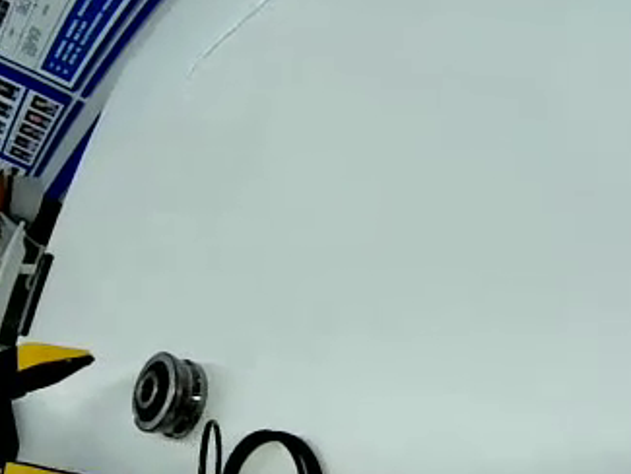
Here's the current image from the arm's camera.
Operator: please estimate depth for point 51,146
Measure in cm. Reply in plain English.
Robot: Point 51,146 has a depth from the camera of 278.0 cm.
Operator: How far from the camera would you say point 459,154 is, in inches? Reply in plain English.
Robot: Point 459,154 sits 5.8 in from the camera.
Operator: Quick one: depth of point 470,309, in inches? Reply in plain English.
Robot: From where the picture was taken, point 470,309 is about 4.7 in away.
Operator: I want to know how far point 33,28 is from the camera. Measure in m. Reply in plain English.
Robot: Point 33,28 has a depth from the camera of 1.857 m.
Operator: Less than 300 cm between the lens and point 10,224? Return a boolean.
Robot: true
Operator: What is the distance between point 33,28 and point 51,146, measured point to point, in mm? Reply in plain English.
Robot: Measured in 3D, the distance from point 33,28 to point 51,146 is 1188 mm.
